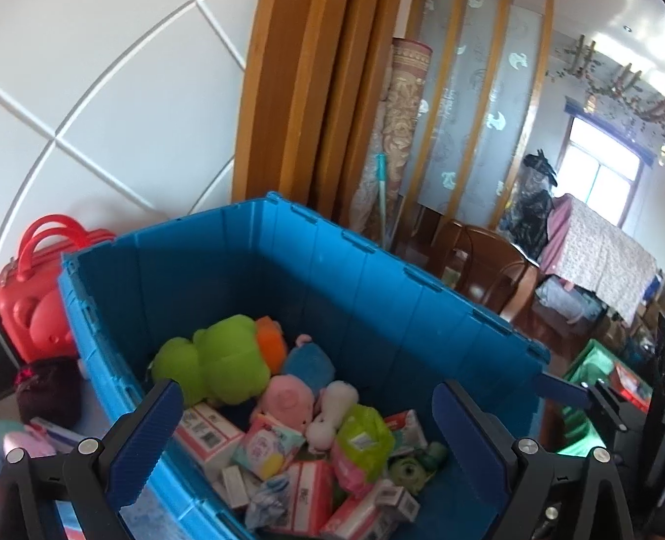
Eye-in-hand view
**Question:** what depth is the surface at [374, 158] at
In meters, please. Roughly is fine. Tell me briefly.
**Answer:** I'd estimate 1.09 meters.

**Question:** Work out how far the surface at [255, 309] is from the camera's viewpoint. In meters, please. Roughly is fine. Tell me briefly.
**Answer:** I'd estimate 0.66 meters.

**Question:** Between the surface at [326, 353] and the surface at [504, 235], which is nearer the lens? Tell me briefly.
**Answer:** Should be the surface at [326, 353].

